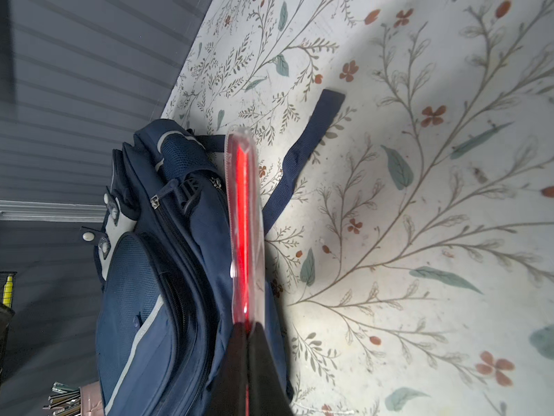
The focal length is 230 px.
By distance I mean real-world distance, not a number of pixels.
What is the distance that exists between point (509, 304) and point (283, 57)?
268mm

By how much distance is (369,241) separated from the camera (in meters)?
0.191

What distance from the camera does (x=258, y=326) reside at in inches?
3.49

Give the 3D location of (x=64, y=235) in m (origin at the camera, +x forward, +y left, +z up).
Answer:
(0.751, 0.757, -0.094)

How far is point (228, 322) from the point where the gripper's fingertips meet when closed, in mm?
128

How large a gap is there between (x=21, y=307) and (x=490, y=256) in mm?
1008

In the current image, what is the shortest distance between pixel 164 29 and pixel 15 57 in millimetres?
283

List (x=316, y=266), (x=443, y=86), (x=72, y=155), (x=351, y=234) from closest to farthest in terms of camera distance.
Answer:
(x=443, y=86)
(x=351, y=234)
(x=316, y=266)
(x=72, y=155)

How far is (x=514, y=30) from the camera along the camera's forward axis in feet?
0.468

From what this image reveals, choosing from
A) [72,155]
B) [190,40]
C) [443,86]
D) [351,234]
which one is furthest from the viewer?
[72,155]

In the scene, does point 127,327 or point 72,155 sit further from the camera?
point 72,155

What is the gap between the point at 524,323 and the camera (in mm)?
137

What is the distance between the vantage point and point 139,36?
429 mm

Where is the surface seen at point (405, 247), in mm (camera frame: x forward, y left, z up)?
(174, -87, -26)

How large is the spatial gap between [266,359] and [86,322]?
0.916 metres

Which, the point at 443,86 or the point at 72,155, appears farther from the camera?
the point at 72,155

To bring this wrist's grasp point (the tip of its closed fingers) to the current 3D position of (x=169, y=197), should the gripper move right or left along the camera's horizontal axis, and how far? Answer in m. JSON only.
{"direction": "left", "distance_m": 0.116}

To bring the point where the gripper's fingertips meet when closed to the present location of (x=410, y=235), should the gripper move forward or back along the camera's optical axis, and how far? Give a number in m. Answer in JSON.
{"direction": "forward", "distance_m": 0.078}

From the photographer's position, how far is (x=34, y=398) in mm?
551

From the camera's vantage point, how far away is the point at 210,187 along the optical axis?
0.872ft

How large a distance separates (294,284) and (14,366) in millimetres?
842

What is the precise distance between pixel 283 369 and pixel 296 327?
0.035 m

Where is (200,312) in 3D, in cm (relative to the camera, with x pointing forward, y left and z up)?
(21.3, 7.2, -9.1)

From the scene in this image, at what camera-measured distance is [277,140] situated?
265 mm

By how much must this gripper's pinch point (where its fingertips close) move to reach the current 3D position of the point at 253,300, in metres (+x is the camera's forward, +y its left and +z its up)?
(0.001, -0.003, 0.013)

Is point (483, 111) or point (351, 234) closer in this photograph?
point (483, 111)

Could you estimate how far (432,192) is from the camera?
165 mm
